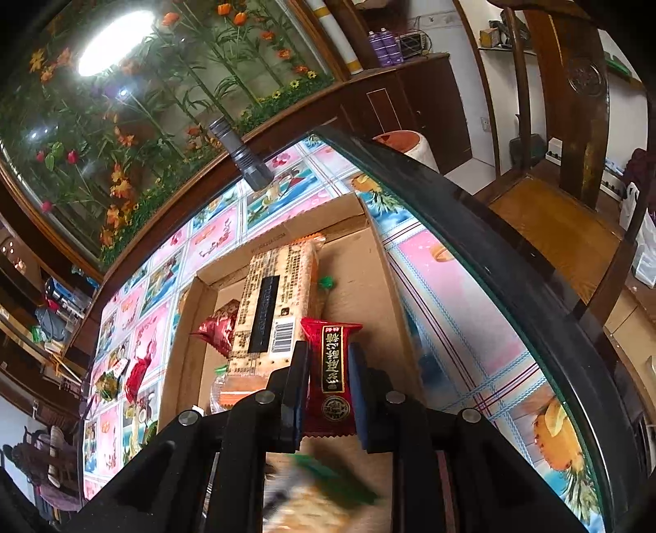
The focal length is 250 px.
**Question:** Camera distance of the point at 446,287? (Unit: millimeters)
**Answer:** 159mm

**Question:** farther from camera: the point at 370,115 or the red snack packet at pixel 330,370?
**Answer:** the point at 370,115

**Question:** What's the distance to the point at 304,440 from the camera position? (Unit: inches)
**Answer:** 5.4in

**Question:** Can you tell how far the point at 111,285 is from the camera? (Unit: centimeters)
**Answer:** 112.8cm

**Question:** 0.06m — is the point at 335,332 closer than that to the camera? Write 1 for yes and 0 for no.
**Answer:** 0

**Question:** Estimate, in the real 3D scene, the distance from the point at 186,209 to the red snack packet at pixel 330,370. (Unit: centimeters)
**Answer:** 127.8cm

